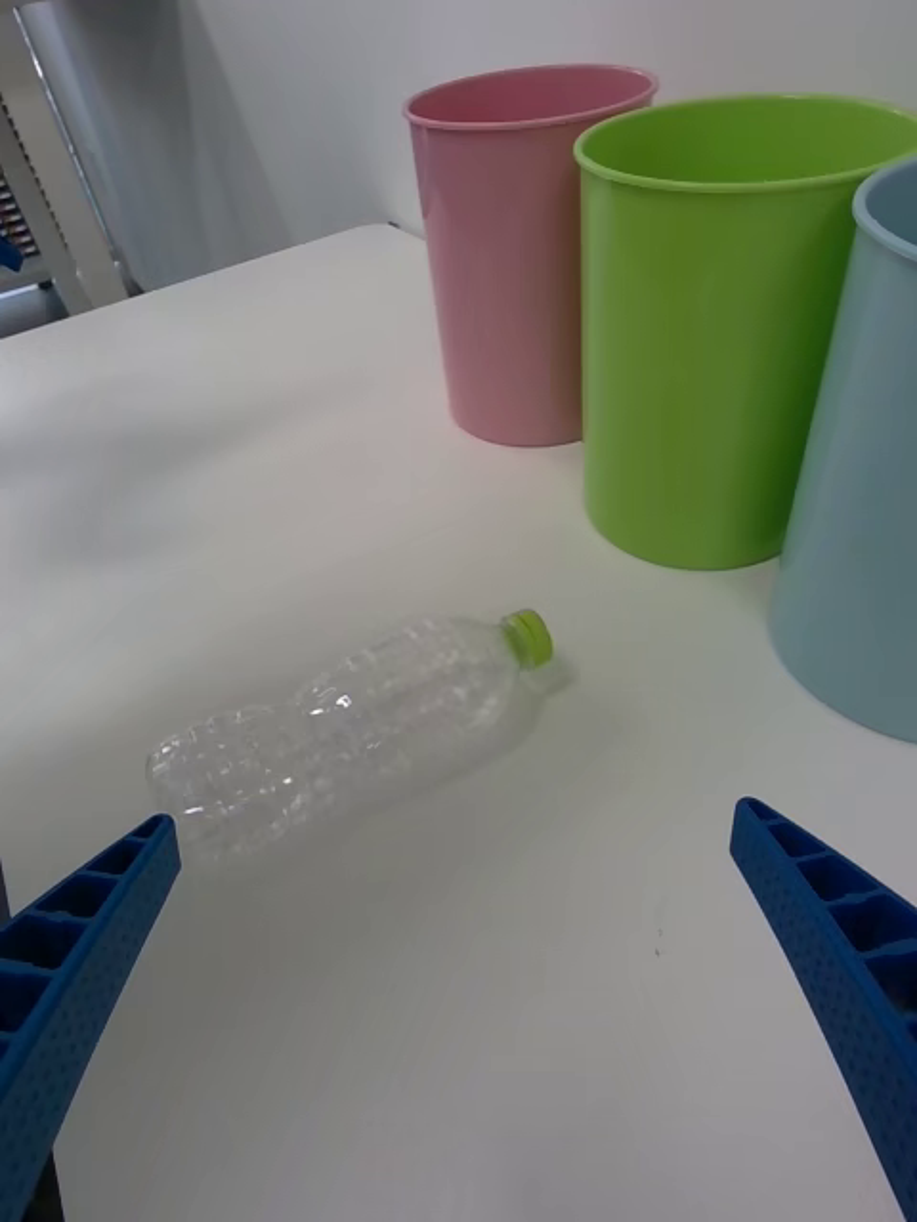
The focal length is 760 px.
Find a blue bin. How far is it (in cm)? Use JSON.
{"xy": [868, 478], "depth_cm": 31.2}
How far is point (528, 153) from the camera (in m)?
0.43
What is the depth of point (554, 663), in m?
0.43
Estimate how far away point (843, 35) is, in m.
0.45
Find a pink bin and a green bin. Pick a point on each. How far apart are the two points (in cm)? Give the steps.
Pink bin: at (518, 247), depth: about 47.2 cm
Green bin: at (725, 323), depth: about 36.0 cm
Difference in the image plane: about 12.8 cm
Depth difference = 47.2 - 36.0 = 11.2 cm
Distance = sqrt(difference in the image plane^2 + depth difference^2) = sqrt(12.8^2 + 11.2^2) = 17.0 cm
